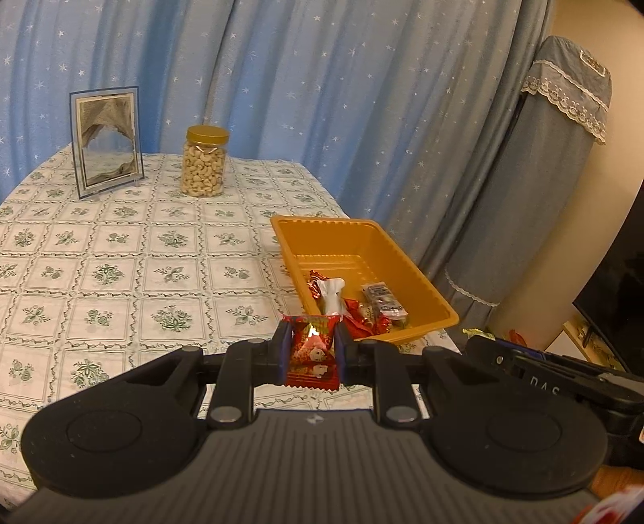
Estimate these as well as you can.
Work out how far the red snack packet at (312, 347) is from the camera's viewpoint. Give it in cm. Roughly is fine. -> Around 14 centimetres.
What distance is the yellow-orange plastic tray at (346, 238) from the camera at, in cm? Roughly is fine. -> That's 56 centimetres.
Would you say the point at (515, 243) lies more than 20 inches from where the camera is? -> Yes
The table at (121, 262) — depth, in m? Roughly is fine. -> Close to 0.39 metres.
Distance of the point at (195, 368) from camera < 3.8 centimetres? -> No
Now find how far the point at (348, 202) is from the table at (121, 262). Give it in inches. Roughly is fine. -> Just about 37 inches.
